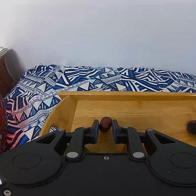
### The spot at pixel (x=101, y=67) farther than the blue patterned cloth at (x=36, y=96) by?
139 mm

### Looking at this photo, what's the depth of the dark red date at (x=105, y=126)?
157 mm

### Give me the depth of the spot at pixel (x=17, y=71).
449 mm

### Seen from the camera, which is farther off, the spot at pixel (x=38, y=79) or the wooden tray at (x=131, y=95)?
The spot at pixel (x=38, y=79)

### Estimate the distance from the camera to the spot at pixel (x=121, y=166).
52 mm

